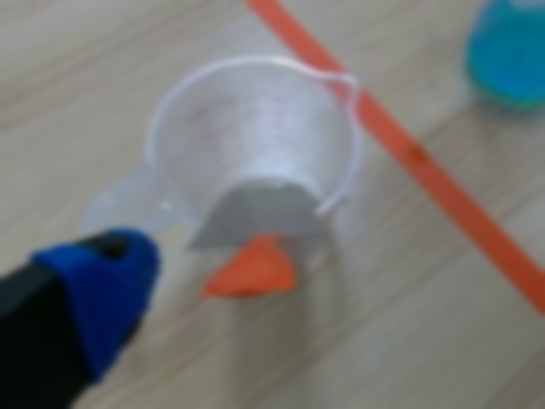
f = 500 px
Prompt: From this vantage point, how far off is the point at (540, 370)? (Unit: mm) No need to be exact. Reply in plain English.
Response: The depth is 249 mm.

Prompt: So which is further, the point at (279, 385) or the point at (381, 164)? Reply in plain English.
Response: It would be the point at (381, 164).

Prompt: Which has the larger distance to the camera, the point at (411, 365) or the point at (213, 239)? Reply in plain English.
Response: The point at (411, 365) is more distant.

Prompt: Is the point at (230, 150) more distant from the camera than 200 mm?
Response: Yes

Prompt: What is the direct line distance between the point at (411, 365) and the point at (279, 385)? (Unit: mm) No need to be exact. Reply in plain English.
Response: They're about 71 mm apart.

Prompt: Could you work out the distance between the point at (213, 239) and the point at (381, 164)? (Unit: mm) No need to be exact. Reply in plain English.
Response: Estimated: 147 mm.

